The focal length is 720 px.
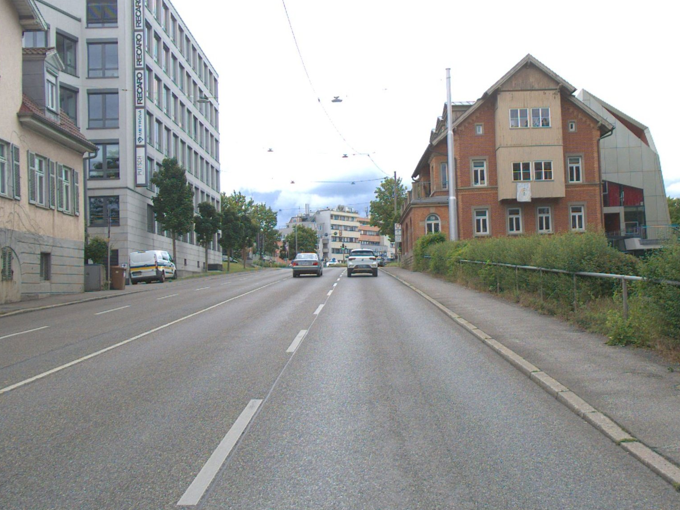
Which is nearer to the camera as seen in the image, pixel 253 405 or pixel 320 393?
pixel 253 405

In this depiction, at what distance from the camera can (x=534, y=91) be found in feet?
161

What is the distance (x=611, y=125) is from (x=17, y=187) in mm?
39202

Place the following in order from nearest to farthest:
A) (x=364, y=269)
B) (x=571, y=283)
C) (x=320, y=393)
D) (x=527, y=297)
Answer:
(x=320, y=393) → (x=571, y=283) → (x=527, y=297) → (x=364, y=269)

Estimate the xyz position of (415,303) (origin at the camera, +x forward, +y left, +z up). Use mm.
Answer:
(19947, -2100, -1286)

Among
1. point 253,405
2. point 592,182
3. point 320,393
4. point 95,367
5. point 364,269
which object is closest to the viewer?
point 253,405

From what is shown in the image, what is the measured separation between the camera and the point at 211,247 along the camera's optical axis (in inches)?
3113

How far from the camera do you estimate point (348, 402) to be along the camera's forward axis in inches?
288

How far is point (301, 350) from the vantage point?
10982 mm

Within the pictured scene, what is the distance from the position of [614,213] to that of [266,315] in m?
49.7

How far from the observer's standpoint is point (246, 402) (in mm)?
7244

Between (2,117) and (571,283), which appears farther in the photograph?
(2,117)

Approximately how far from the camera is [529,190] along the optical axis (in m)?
48.9

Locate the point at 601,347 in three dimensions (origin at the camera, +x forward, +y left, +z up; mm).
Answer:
(10210, -3746, -1259)

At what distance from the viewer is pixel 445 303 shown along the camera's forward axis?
18.6 metres

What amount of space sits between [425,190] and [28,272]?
122 feet

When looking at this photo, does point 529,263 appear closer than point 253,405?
No

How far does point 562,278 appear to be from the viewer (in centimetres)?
1467

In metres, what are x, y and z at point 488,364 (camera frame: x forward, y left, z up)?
(9.61, -1.99, -1.40)

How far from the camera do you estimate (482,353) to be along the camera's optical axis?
10521 mm

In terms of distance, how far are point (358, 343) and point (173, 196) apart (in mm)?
44318

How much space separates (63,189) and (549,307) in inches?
855

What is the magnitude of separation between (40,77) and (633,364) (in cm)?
2554
